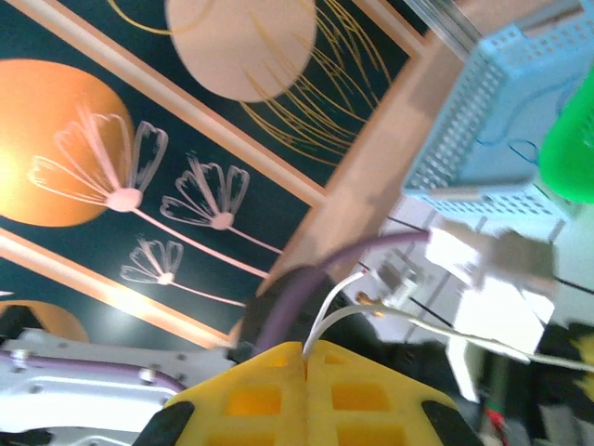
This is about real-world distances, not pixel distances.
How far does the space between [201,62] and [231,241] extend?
316mm

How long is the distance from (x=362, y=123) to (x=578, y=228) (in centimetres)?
42.7

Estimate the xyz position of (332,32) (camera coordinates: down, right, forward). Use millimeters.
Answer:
(-353, 66, 664)

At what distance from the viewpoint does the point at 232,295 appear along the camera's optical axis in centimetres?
71.6

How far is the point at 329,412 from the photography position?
60 millimetres

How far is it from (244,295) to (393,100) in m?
0.483

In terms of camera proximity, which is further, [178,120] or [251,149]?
[251,149]

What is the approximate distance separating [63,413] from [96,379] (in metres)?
0.029

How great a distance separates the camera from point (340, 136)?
0.709m

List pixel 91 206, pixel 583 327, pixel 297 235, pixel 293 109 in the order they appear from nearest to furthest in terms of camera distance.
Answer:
pixel 583 327, pixel 91 206, pixel 293 109, pixel 297 235

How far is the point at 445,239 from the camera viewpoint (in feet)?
0.609

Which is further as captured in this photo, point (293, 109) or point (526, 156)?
point (293, 109)

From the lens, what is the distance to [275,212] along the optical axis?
70.5 cm

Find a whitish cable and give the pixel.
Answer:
[314, 332]

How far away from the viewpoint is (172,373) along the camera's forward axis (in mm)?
265

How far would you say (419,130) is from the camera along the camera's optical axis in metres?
0.748

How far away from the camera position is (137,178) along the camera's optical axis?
0.625 m

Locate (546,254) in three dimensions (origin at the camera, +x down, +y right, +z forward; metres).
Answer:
(0.011, 0.103, 0.150)
